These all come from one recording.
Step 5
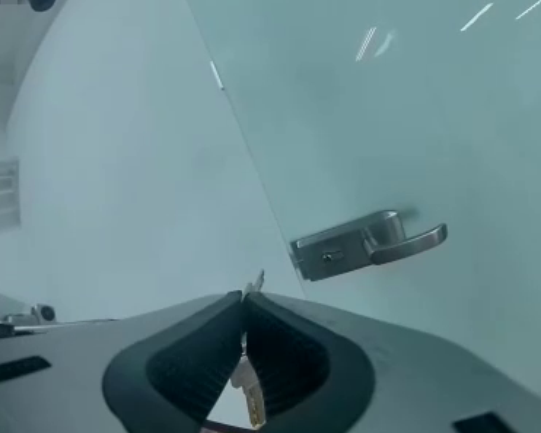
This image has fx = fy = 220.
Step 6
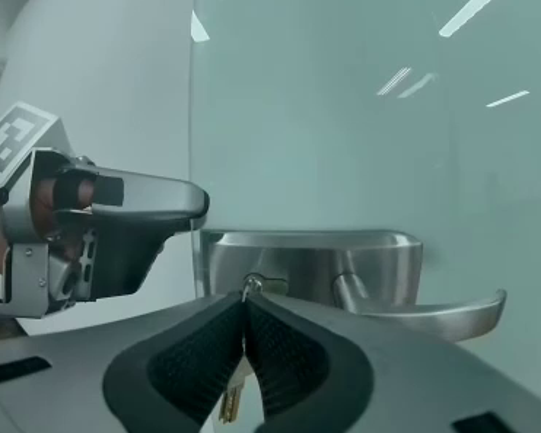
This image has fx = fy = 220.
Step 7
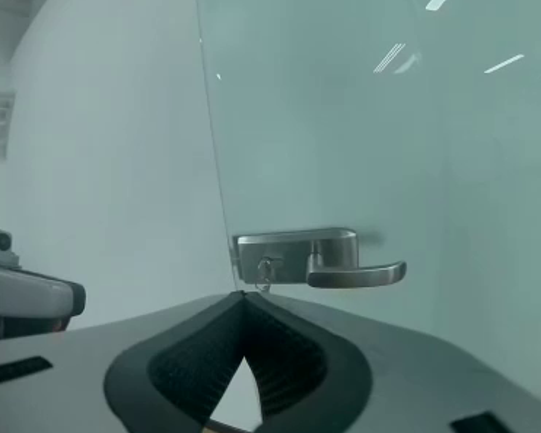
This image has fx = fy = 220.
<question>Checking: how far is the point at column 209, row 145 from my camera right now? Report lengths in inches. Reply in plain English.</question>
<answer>The camera is 12.1 in from the point at column 209, row 145.</answer>
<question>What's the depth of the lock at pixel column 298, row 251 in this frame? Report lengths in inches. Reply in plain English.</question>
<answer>Depth: 11.8 in.</answer>
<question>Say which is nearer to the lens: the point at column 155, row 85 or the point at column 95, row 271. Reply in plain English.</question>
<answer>Going with the point at column 155, row 85.</answer>
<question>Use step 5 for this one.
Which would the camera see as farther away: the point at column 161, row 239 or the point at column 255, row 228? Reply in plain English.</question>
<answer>Probably the point at column 161, row 239.</answer>
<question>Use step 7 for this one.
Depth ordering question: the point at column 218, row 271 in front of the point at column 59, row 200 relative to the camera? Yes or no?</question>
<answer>Yes.</answer>
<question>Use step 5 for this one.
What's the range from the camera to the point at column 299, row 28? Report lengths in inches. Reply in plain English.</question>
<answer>Somewhere near 11.1 in.</answer>
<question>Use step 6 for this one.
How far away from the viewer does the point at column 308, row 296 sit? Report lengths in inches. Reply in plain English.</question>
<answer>That's 6.3 in.</answer>
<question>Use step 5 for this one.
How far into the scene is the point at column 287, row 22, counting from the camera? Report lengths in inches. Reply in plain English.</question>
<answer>That's 11.1 in.</answer>
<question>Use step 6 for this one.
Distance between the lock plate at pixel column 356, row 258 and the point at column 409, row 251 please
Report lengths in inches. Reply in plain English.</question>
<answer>About 1.5 in, straight-line.</answer>
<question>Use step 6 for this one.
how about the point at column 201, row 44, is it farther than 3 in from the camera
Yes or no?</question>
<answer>Yes.</answer>
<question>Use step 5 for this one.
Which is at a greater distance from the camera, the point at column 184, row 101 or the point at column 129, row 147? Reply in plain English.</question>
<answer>I think the point at column 129, row 147.</answer>
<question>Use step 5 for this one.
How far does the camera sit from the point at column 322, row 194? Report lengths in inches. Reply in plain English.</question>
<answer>Looks like 13.1 in.</answer>
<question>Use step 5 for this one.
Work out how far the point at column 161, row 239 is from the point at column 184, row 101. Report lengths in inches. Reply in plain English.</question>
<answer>Roughly 14.5 in in a straight line.</answer>
